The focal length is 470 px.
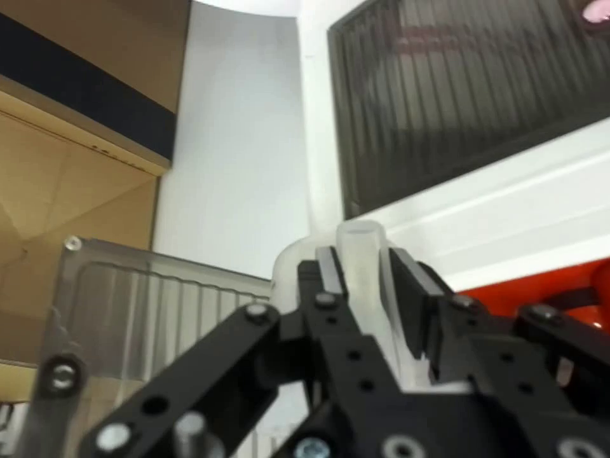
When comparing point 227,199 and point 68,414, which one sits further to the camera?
point 227,199

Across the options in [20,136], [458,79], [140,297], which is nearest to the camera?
[140,297]

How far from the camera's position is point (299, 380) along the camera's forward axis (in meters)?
0.124

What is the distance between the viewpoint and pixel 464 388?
0.103 metres

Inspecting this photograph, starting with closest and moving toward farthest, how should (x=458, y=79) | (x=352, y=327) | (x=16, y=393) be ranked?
(x=352, y=327) < (x=458, y=79) < (x=16, y=393)

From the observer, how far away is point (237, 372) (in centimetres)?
9.9

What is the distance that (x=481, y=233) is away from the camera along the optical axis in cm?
27.5

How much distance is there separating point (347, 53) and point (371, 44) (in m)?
0.024

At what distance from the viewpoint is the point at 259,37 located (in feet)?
3.864

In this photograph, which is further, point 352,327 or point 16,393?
point 16,393

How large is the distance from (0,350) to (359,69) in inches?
34.55

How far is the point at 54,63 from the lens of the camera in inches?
40.22

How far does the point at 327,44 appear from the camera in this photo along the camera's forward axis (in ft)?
1.422

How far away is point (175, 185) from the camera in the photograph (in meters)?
1.190

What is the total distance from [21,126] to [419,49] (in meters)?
0.962

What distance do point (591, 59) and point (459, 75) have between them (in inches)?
3.15

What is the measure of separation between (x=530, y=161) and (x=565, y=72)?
58 mm

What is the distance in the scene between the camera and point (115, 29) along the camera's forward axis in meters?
1.206

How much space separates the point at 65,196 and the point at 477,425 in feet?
3.715

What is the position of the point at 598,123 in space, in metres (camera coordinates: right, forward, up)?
(0.153, 0.254, 0.055)

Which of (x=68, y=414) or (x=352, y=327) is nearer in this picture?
(x=352, y=327)

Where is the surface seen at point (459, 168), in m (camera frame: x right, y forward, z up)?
(0.097, 0.300, 0.038)

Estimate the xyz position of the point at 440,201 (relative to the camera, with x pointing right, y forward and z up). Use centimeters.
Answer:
(8.5, 29.9, 1.7)
